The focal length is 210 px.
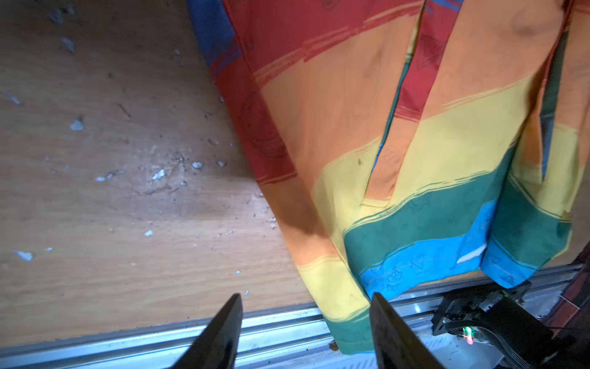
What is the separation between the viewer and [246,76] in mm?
97

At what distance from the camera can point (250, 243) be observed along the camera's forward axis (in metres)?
0.144

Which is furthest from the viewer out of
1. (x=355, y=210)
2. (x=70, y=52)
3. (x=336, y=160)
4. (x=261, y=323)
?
(x=261, y=323)

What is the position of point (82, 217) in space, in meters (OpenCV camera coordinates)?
(-0.111, 0.016, 0.105)

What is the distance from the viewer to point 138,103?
0.094m

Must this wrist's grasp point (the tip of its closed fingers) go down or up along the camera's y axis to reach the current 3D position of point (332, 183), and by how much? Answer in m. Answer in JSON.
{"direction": "up", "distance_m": 0.051}

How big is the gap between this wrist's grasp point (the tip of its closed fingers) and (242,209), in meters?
0.062

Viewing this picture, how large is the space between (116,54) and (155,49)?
1.5 centimetres

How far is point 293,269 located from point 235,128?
0.374 ft

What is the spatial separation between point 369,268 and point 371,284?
24mm

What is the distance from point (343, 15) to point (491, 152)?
0.509ft

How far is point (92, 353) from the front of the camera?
0.140 meters

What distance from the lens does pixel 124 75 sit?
0.289 ft

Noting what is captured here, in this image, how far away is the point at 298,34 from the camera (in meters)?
0.096

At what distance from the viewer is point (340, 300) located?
164 mm

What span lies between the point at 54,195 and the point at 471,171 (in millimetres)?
265

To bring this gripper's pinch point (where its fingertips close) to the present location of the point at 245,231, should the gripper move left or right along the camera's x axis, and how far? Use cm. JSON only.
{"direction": "left", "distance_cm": 3.5}

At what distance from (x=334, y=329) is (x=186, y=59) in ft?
0.702

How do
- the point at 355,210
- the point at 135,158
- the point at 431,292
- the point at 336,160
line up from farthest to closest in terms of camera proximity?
the point at 431,292 > the point at 355,210 > the point at 336,160 > the point at 135,158

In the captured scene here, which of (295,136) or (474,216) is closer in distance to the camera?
(295,136)

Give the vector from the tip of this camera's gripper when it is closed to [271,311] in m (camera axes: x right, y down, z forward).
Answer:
(-0.023, 0.054, 0.086)

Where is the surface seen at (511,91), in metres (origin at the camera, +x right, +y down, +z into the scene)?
(0.148, -0.061, 0.143)

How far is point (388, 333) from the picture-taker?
0.225ft

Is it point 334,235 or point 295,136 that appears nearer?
point 295,136

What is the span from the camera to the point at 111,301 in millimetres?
130

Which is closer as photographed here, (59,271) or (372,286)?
(59,271)

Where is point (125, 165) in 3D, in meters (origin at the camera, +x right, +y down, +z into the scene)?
(-0.086, -0.009, 0.102)
